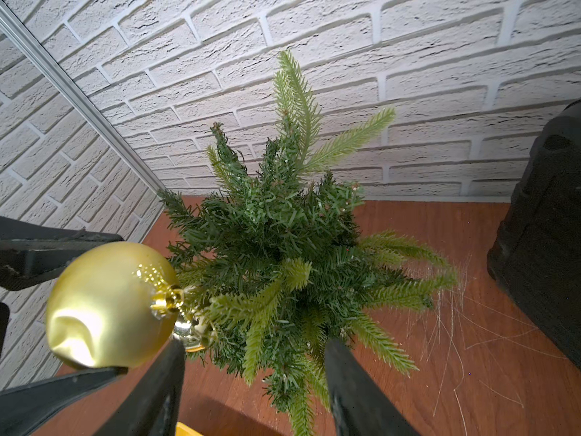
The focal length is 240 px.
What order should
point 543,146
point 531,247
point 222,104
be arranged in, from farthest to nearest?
point 222,104, point 531,247, point 543,146

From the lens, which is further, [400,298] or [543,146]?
[543,146]

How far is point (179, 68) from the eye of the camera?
0.490m

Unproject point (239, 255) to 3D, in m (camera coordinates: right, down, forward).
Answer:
(-0.043, 0.029, 0.197)

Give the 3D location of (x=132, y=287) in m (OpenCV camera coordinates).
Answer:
(-0.066, 0.027, 0.094)

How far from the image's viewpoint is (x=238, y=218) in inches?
7.55

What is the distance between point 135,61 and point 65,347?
0.613m

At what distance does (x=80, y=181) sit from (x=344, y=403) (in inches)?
32.65

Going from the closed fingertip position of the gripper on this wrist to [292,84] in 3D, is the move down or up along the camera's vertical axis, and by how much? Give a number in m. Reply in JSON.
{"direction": "up", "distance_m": 0.156}

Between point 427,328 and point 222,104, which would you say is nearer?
point 427,328

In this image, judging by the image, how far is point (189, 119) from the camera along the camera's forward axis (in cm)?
58.8

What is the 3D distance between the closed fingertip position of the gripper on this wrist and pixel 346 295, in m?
0.157

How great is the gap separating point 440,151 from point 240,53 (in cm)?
40.2

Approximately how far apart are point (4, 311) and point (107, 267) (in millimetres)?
93

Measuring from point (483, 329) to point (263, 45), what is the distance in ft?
1.767

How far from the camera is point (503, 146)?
0.455m

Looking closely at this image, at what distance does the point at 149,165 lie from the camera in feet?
2.557

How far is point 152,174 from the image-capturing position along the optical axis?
80.6cm

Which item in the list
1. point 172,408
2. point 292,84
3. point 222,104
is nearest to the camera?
point 172,408

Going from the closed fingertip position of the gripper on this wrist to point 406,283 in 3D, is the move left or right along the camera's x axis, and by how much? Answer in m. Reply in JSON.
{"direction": "right", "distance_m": 0.108}

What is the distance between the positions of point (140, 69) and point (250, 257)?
556 millimetres

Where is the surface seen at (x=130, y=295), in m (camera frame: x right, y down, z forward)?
(-0.066, 0.030, 0.093)

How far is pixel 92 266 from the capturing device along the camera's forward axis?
0.299ft

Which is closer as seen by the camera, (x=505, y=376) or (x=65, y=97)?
(x=505, y=376)

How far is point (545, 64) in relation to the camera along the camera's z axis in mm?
364

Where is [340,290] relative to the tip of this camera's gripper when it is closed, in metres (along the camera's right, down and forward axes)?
(0.060, 0.017, 0.158)

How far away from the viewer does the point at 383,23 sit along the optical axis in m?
0.359
